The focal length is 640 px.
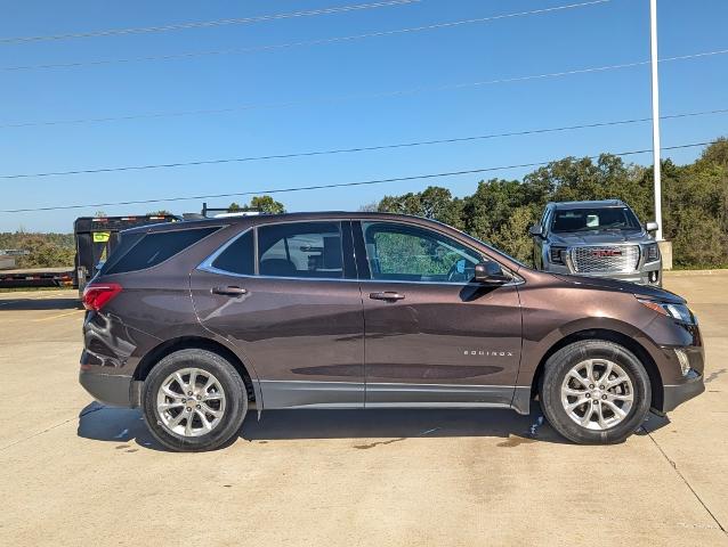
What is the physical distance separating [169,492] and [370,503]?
4.39 ft

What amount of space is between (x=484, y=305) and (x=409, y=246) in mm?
749

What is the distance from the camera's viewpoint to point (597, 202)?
40.3ft

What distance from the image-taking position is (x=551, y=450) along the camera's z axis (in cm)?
473

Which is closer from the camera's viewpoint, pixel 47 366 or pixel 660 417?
pixel 660 417

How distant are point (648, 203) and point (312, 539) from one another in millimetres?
33692

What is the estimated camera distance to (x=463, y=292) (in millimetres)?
4805

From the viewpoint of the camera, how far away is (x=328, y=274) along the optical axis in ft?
16.3

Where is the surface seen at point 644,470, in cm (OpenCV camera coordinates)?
(189, 133, 431)

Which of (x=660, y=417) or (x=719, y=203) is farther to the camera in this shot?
(x=719, y=203)

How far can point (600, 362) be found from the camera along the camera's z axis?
188 inches

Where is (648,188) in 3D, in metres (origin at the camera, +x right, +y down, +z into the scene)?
(16.29, -4.86, 36.53)

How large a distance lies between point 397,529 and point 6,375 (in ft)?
22.2

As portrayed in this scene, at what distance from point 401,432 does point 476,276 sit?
1541 mm

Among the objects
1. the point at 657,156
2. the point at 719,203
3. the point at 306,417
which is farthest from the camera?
the point at 719,203

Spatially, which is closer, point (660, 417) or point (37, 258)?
point (660, 417)

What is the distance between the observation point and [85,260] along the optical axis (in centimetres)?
1510

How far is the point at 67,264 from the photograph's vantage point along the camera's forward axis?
89.7ft

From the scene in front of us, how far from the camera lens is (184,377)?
16.2ft

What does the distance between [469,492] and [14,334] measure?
442 inches

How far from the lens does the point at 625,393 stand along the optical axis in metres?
4.79

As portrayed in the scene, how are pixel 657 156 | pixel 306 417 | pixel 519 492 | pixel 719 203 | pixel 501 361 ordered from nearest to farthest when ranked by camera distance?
1. pixel 519 492
2. pixel 501 361
3. pixel 306 417
4. pixel 657 156
5. pixel 719 203

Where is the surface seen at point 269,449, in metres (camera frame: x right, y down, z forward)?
(-0.73, 1.38, 4.98)
